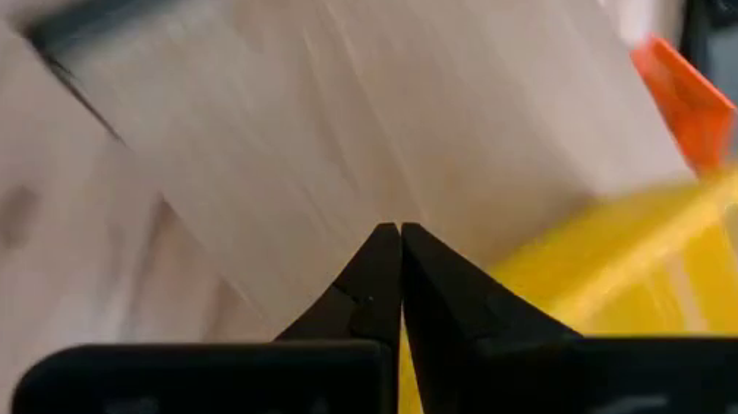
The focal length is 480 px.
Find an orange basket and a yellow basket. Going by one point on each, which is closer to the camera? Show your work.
Orange basket: at (699, 111), depth ≈ 40.8 cm
Yellow basket: at (683, 261), depth ≈ 18.0 cm
Depths: 18.0 < 40.8
Closer: yellow basket
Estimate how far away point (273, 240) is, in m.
0.155
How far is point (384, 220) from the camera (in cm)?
17.1
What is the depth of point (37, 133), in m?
0.256
